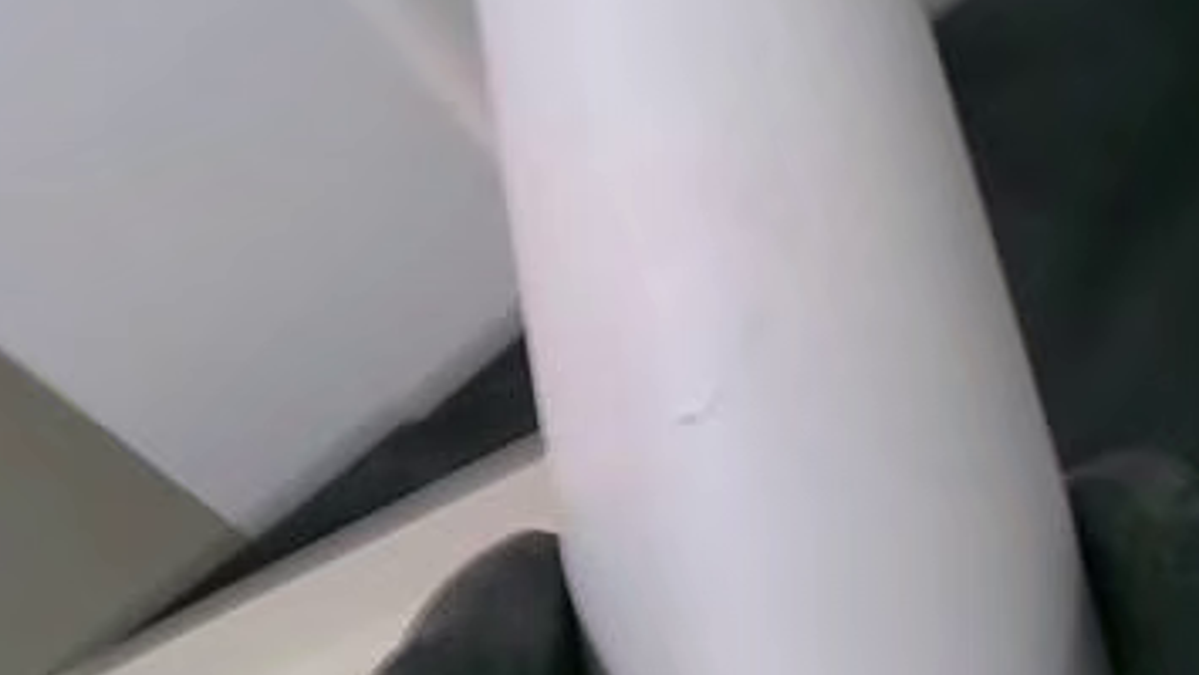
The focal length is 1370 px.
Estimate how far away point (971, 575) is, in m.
0.075
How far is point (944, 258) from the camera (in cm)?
8.3
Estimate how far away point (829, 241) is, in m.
0.080
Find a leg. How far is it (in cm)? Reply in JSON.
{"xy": [758, 518], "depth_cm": 7.5}
